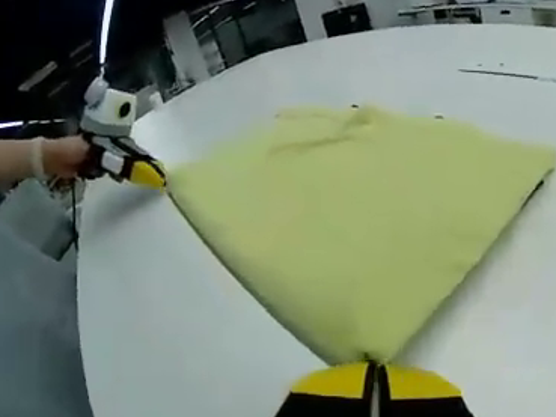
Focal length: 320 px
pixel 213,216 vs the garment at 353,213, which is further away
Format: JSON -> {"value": "pixel 213,216"}
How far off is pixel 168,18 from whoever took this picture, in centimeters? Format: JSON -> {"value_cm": 501.7}
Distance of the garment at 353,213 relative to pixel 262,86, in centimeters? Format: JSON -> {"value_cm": 63.2}
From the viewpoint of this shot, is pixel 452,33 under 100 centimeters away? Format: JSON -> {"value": true}
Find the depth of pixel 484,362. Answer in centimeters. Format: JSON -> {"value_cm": 9.1}
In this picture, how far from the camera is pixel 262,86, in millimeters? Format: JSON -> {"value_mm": 739}
